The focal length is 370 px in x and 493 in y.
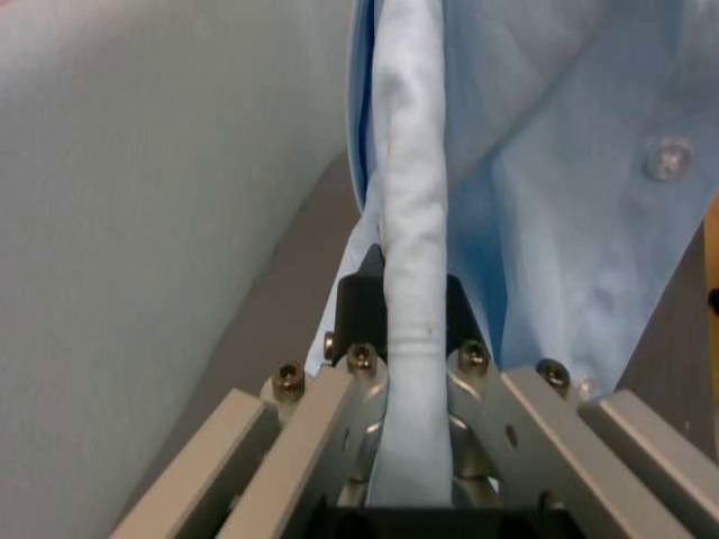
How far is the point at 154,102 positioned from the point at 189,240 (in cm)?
14.8

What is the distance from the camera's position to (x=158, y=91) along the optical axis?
1.599 ft

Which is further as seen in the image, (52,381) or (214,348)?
(214,348)

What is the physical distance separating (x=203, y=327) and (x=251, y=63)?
1.093 ft

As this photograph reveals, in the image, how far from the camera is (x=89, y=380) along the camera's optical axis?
1.430ft

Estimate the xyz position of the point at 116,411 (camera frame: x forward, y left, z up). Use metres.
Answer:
(0.463, 0.309, -0.135)

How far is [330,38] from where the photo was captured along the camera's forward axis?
69.4 centimetres

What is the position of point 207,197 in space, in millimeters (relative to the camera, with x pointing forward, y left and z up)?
(560, 231, 86)

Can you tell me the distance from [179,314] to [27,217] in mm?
198

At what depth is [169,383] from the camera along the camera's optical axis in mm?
525

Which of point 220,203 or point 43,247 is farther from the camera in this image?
point 220,203

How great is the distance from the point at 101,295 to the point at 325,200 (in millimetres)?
381

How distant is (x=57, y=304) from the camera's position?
41.1 centimetres

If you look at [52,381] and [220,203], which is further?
[220,203]

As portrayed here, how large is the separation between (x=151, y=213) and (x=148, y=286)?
2.95 inches

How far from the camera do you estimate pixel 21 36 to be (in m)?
0.379

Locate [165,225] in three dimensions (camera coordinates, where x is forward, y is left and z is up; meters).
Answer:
(0.511, 0.270, 0.049)

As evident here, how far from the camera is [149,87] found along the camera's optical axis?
478mm

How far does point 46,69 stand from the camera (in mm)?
394

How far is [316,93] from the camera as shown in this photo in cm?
73.2

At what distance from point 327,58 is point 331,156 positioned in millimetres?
149
